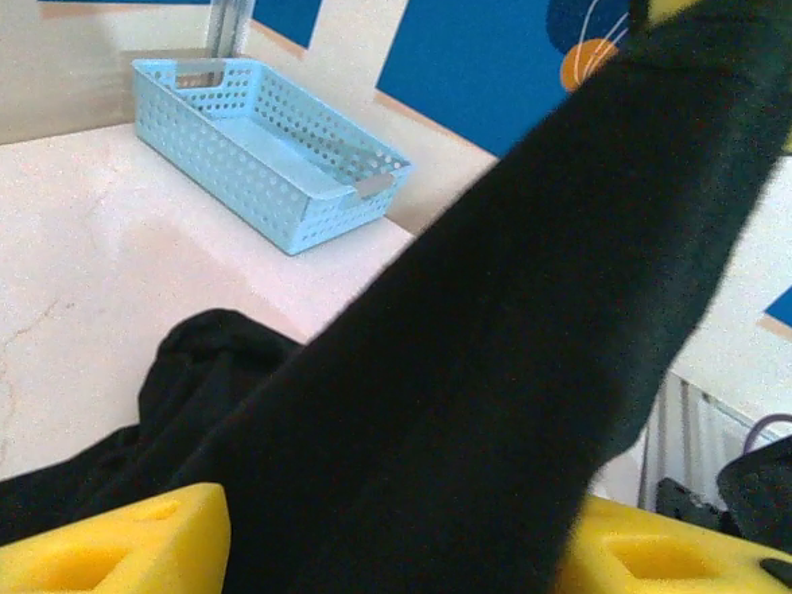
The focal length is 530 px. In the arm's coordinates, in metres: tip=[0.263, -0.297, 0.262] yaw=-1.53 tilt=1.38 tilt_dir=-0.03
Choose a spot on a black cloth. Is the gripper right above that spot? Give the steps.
Black cloth: at (596, 245)
Going straight down, the gripper lands at: (370, 510)
Gap right in the image: about 0.007 m
Gap up in the image: about 0.002 m
Image right, in the arm's axes = (cos(yaw), sin(yaw)) = (cos(-1.53), sin(-1.53)) = (0.041, -0.999)
Image up, in the arm's axes = (-sin(yaw), cos(yaw)) = (0.999, 0.041)
Move = gap right * image right + gap up * image up = 0.007 * (0.041, -0.999) + 0.002 * (0.999, 0.041) = (0.002, -0.007) m
Goal = tip + move = (0.263, -0.297) + (0.002, -0.007) = (0.265, -0.304) m
Length of the move = sqrt(0.002^2 + (-0.007)^2) = 0.007 m
Lined up (within 0.02 m)? 0.007 < 0.02, so yes
